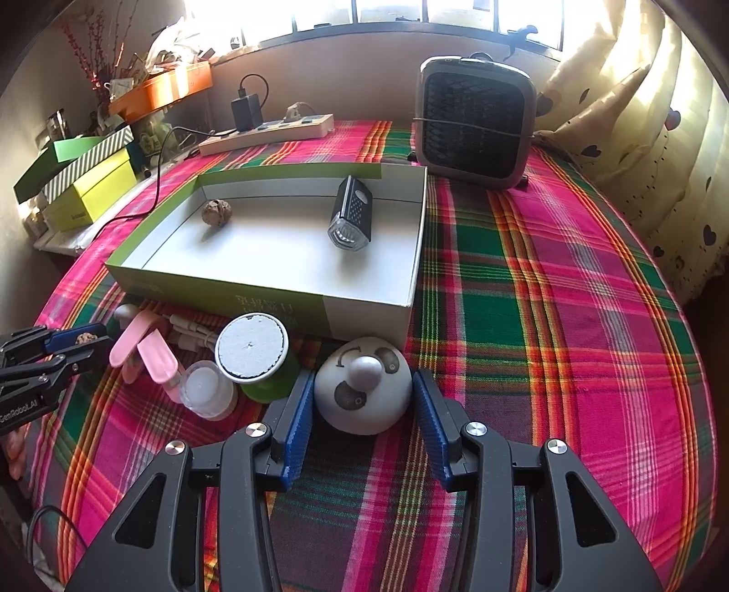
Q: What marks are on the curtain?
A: Dark heart shapes
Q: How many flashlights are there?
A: There is one flashlight.
Q: Is the white round toy seen at (363, 387) nearer than 6.4 cm to the camera or not? Write 1 for yes and 0 for no.
A: 0
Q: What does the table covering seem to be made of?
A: Woven fabric
